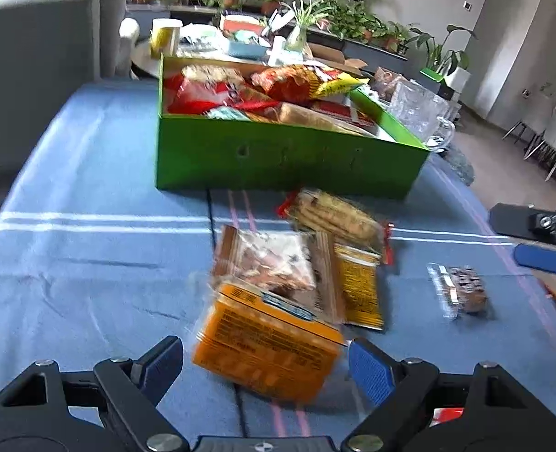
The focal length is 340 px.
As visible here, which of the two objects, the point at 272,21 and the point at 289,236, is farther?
the point at 272,21

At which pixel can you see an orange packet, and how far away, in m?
[269,350], 0.158 m

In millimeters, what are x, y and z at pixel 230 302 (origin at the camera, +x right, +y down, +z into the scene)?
(-23, 36, 160)

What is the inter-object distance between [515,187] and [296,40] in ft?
7.672

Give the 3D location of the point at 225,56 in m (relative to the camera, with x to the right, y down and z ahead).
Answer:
(-0.165, -0.562, 1.022)

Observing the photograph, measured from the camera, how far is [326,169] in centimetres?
32.5

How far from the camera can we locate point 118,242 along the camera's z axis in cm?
22.8

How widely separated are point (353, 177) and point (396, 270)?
0.108 metres

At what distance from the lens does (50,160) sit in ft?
0.917

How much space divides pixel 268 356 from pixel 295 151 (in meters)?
0.195

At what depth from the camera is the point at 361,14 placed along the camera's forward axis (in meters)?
2.395

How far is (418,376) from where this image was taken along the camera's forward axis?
0.084 metres

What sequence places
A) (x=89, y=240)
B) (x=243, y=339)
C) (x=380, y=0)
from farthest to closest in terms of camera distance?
1. (x=380, y=0)
2. (x=89, y=240)
3. (x=243, y=339)

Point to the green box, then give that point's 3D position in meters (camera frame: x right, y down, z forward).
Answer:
[287,157], at (0.009, -0.062, 0.304)

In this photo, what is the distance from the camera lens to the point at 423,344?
0.226 m

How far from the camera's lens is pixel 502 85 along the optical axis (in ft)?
11.177

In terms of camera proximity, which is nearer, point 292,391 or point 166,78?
point 292,391

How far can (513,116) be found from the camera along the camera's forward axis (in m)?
3.769

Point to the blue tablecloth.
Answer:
(72, 239)

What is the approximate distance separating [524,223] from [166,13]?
2.459m
